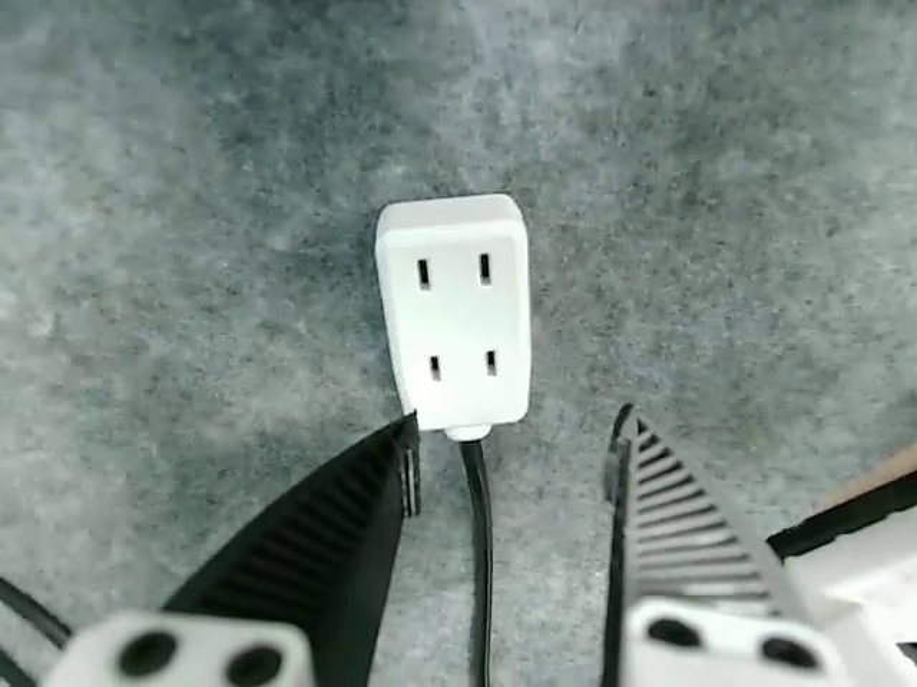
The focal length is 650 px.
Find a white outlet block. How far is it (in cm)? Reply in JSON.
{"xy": [450, 314], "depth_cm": 13.3}
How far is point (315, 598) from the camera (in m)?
0.086
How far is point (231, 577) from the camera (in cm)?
8.5
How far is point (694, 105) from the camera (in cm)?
13.0
